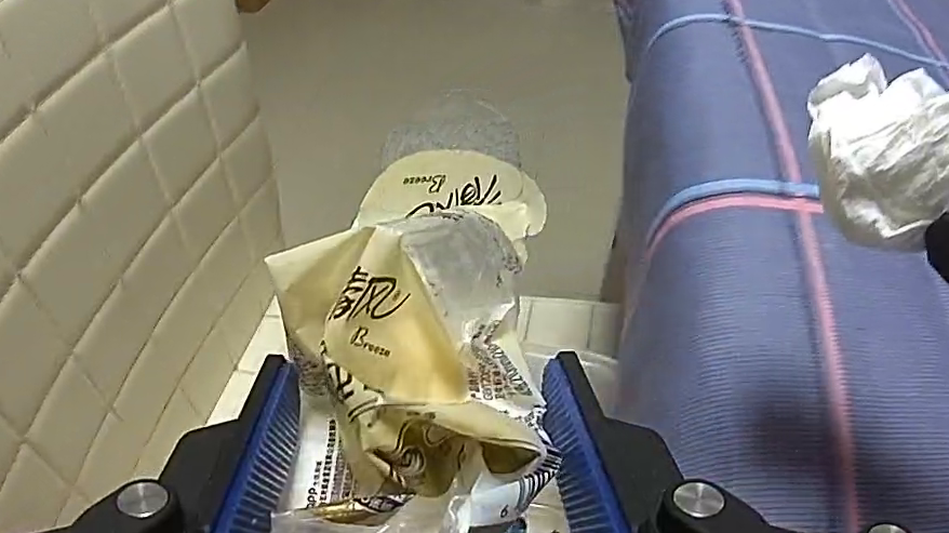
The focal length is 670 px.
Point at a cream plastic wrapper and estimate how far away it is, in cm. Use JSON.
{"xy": [424, 447], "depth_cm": 9.8}
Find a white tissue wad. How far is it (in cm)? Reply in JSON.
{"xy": [905, 154], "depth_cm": 11.1}
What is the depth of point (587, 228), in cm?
135.1
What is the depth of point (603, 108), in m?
1.652
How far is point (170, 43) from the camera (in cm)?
41.0
